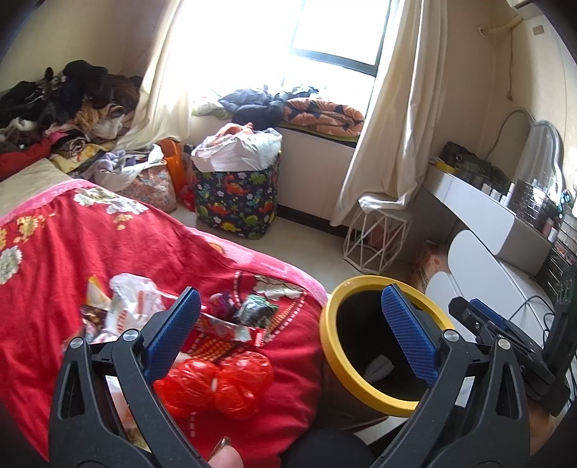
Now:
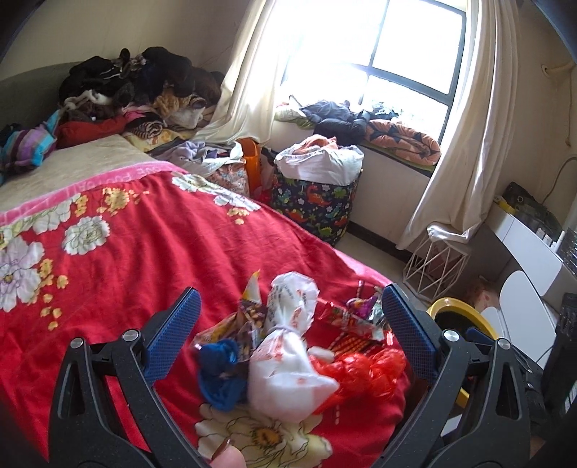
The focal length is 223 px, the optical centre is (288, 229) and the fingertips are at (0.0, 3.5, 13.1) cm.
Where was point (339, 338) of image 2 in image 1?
[198, 340]
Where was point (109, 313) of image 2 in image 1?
[16, 330]
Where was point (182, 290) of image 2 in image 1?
[55, 302]
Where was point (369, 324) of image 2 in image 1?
[227, 323]
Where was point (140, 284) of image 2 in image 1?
[34, 302]
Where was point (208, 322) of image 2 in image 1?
[76, 329]
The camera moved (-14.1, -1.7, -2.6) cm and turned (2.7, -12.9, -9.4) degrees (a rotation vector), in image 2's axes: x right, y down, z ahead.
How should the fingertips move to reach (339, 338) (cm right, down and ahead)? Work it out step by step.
Match in image 1: (198, 340)
Lens distortion: too large to triangulate
Depth ~ 26.2 cm
Right of the camera ~ 6.7 cm
Down from the camera ~ 14.4 cm
From the fingertips = (right, down, depth) - fingertips = (6.7, 14.4, 26.2) - (0.0, 3.5, 13.1) = (6.7, 10.9, 13.1) cm
Between the fingers? no
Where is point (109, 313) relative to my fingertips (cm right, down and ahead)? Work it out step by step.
Match in image 1: (16, 330)
Lens distortion: too large to triangulate
Depth ~ 18.5 cm
Right of the camera ~ -21.2 cm
Down from the camera ~ 10.0 cm
From the fingertips = (right, down, depth) - fingertips = (-21.2, 10.0, 18.5) - (0.0, 3.5, 13.1) = (-21.2, 6.5, 5.4) cm
Between the fingers? no
